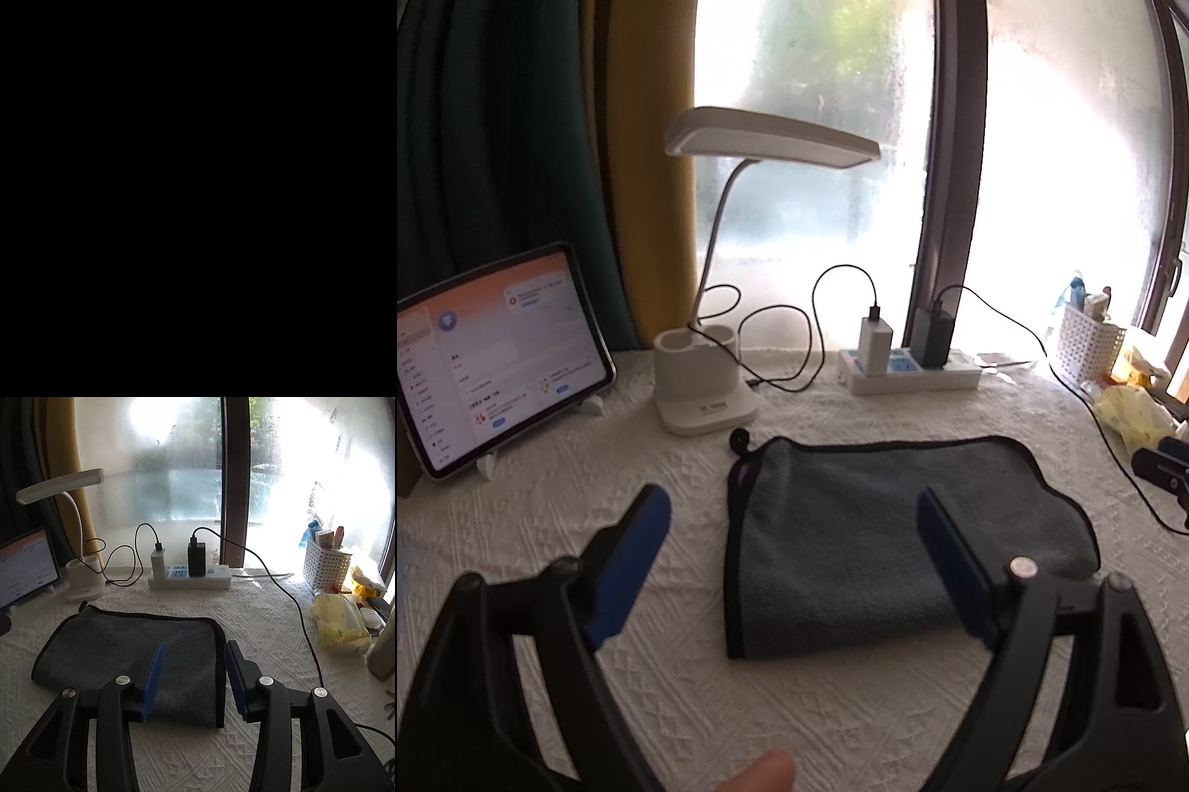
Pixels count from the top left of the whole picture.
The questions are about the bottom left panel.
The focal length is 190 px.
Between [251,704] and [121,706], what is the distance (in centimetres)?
5.4

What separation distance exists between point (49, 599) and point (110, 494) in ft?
1.225

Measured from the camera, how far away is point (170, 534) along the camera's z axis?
0.590m

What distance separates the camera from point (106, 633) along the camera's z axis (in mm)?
289

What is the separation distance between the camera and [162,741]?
0.160 metres

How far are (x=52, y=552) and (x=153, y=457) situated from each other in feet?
1.322

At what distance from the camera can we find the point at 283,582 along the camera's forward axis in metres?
0.436

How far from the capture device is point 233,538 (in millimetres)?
535

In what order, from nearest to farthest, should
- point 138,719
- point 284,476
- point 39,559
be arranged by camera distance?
point 138,719
point 39,559
point 284,476

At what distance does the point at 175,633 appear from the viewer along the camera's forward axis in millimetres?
300

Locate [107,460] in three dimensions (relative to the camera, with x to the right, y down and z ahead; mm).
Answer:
(-280, -425, 429)

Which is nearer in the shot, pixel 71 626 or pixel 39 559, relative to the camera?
pixel 71 626

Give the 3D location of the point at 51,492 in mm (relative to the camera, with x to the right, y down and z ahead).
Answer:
(-231, -164, 197)

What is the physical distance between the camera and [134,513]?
1.784 ft

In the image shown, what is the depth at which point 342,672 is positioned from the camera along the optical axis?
0.212 m

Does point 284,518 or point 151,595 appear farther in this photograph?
point 284,518

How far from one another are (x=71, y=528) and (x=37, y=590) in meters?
0.200
